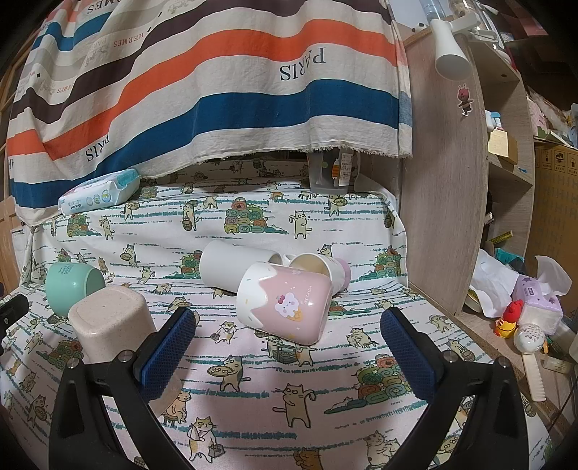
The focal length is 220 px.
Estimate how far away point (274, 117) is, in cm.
36.0
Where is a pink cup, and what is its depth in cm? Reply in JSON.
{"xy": [285, 302], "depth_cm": 21.6}
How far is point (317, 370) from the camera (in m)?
0.204
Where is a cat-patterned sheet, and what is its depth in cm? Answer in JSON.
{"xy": [259, 402], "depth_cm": 16.1}
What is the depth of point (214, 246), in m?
0.338
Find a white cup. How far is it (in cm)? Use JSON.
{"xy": [219, 253], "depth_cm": 32.8}
